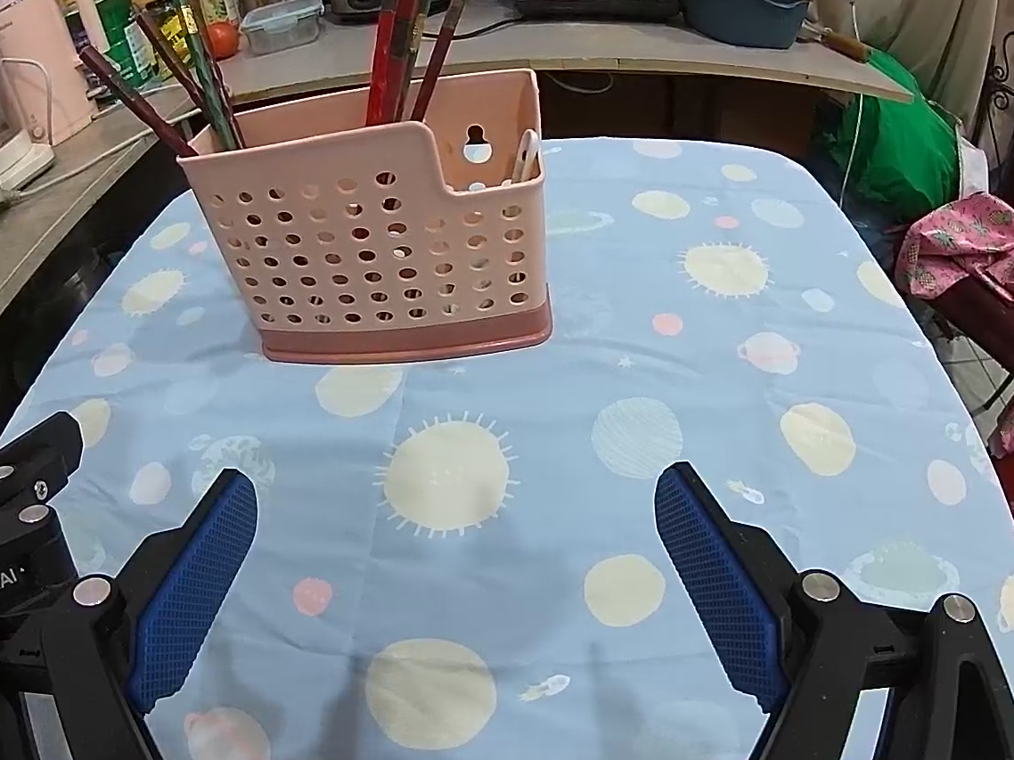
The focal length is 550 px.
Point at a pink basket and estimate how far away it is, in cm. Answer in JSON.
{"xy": [363, 249], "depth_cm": 28.1}
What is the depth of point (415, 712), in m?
0.185
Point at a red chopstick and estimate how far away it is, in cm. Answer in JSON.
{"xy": [377, 69], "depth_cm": 21.1}
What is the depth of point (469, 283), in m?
0.298
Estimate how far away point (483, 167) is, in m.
0.311
